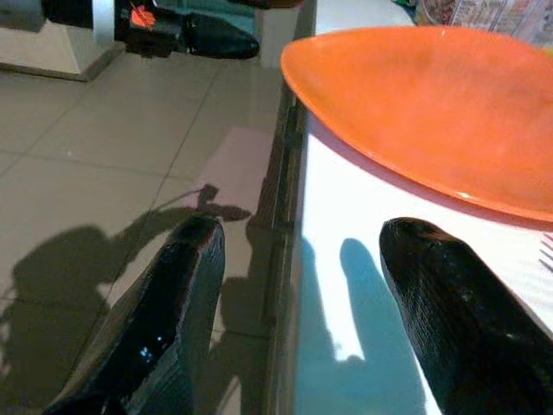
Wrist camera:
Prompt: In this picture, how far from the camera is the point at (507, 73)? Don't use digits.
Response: Twenty-five centimetres

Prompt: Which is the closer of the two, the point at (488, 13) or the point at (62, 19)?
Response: The point at (62, 19)

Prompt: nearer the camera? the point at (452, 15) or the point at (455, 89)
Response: The point at (455, 89)

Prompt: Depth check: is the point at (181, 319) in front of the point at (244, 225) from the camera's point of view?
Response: Yep

